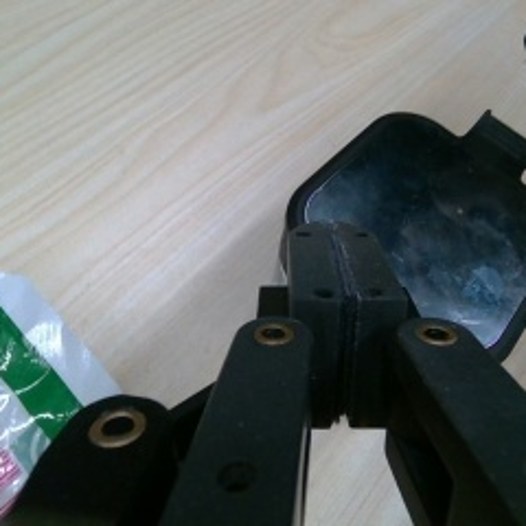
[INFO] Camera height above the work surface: 199mm
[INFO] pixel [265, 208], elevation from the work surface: 0mm
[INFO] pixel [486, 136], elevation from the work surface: 90mm
